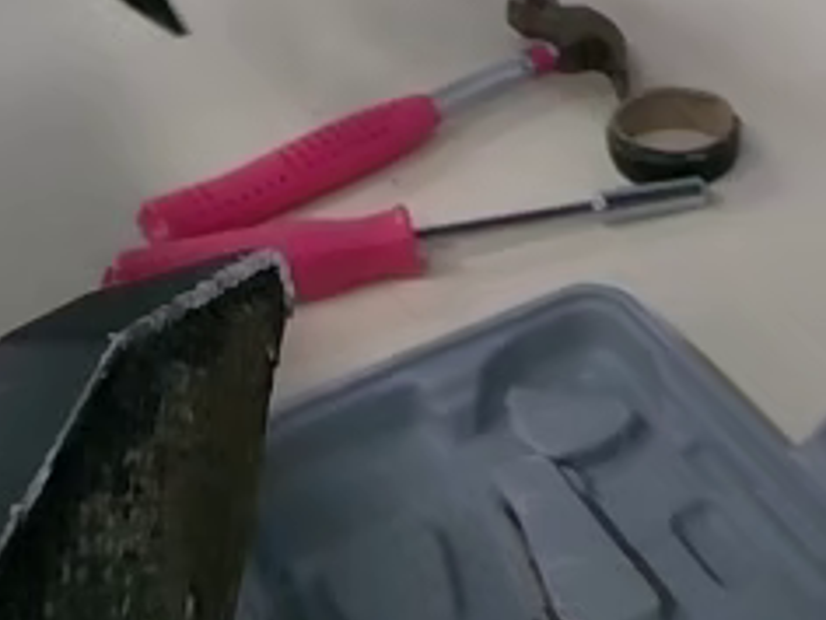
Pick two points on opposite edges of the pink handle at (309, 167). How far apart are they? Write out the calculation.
Real span: about 9.6 cm
Edge pixels: (144, 237), (437, 113)
Apparent span = sqrt((437 - 144)^2 + (237 - 113)^2) = 318 px
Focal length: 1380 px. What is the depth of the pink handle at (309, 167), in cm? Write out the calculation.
Depth = focal length * real span / apparent span = 1380 * 9.6 / 318 = 41.7 cm
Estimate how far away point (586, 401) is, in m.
0.326
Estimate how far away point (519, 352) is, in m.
0.333
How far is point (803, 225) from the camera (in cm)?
39.5
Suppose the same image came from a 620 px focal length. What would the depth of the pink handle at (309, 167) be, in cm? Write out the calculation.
Depth = focal length * real span / apparent span = 620 * 9.6 / 318 = 18.7 cm
